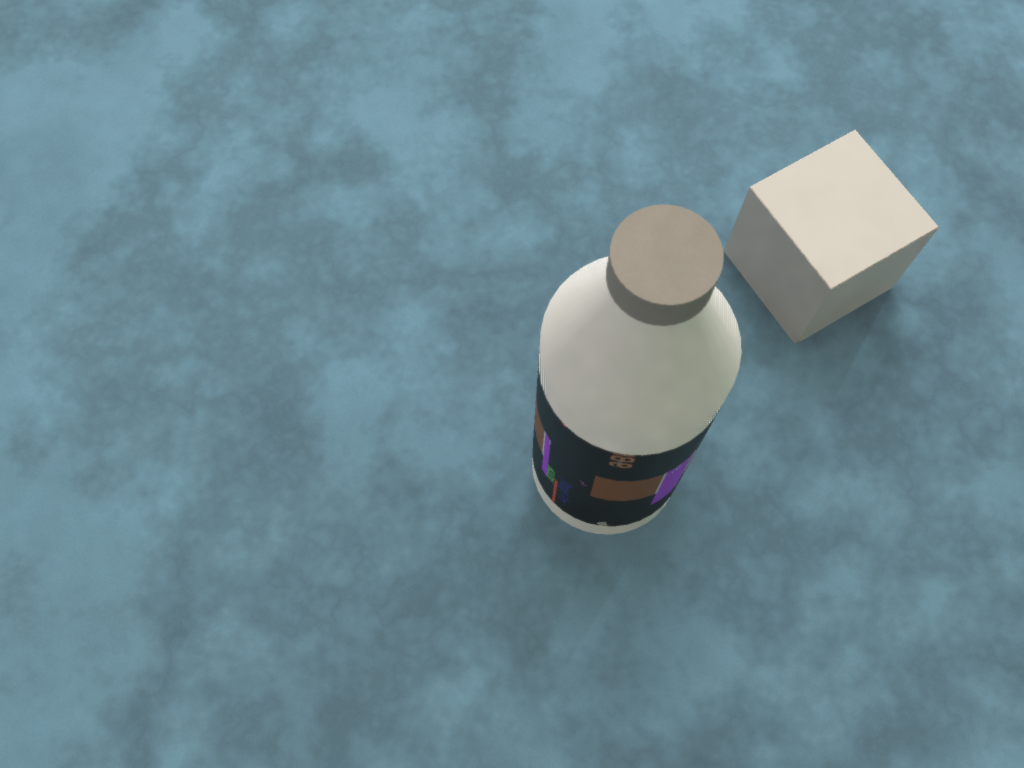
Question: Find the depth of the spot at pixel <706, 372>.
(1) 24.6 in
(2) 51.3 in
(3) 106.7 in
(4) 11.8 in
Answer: (4)

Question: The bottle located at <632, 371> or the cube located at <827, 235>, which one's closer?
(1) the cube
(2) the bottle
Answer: (2)

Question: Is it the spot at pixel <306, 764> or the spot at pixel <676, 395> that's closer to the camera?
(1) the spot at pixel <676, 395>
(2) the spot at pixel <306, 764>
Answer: (1)

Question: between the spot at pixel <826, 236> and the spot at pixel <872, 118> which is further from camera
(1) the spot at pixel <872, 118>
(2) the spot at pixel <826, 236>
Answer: (1)

